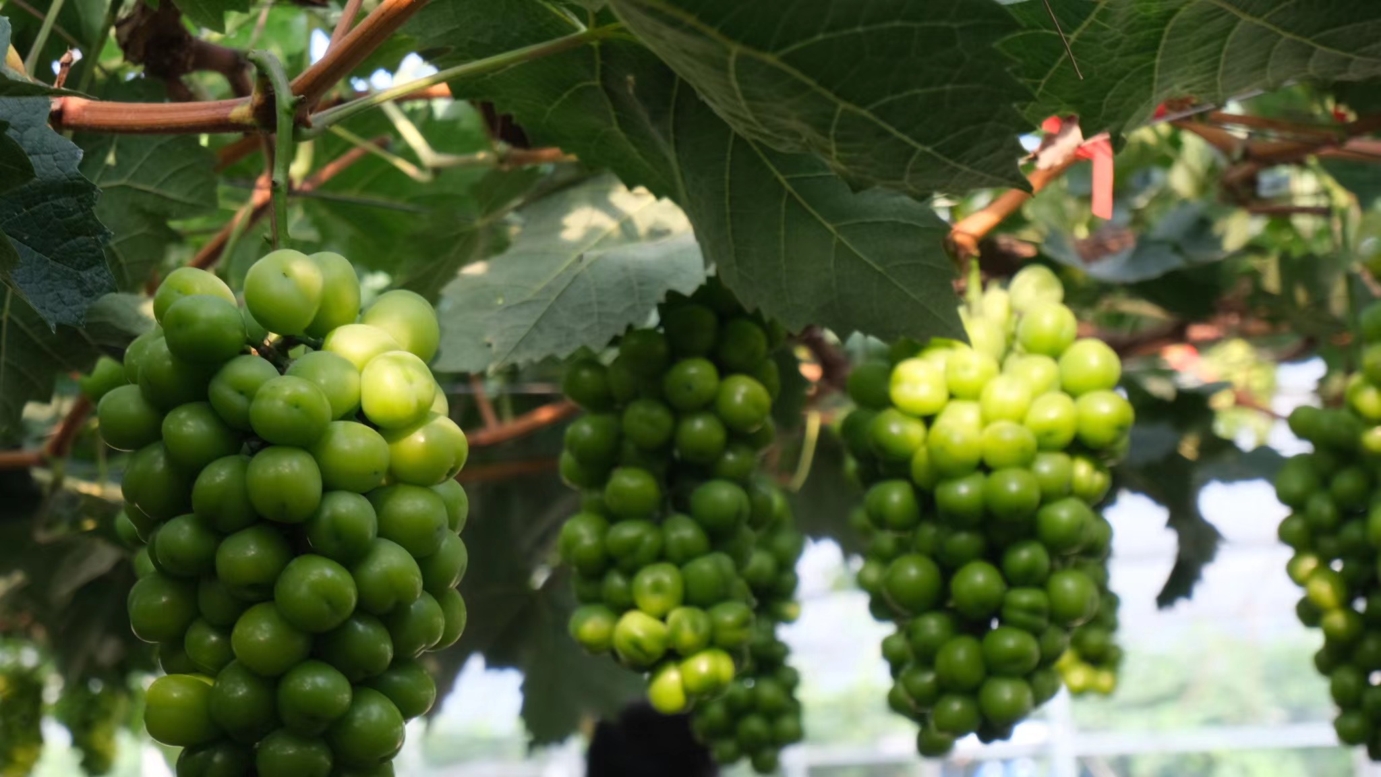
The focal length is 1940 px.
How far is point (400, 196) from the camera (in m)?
0.916
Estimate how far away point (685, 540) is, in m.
0.678
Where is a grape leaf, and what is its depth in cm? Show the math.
Position in the image: (811, 237)
Endpoints: (667, 131), (963, 330)
Apparent size = sqrt((963 - 667)**2 + (330 - 131)**2) = 357 px
Real size ~ 12.1 cm
Distance from the camera = focal length * real size / apparent size = 1940 * 12.1 / 357 = 65.8 cm
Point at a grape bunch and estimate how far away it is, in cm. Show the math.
Position in the image: (986, 506)
Endpoints: (945, 751), (1023, 270)
Apparent size = sqrt((1023 - 945)**2 + (751 - 270)**2) = 487 px
Real size ~ 17.5 cm
Distance from the camera = focal length * real size / apparent size = 1940 * 17.5 / 487 = 69.7 cm
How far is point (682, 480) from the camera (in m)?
0.703
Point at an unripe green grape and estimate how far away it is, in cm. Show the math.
Position in the image: (283, 291)
Endpoints: (283, 334), (284, 249)
Apparent size = sqrt((284 - 283)**2 + (334 - 249)**2) = 85 px
Real size ~ 2.2 cm
Distance from the camera = focal length * real size / apparent size = 1940 * 2.2 / 85 = 50.2 cm
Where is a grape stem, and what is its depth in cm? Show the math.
Position in the image: (280, 134)
Endpoints: (270, 51), (286, 245)
Apparent size = sqrt((286 - 270)**2 + (245 - 51)**2) = 195 px
Real size ~ 5.3 cm
Distance from the camera = focal length * real size / apparent size = 1940 * 5.3 / 195 = 52.7 cm
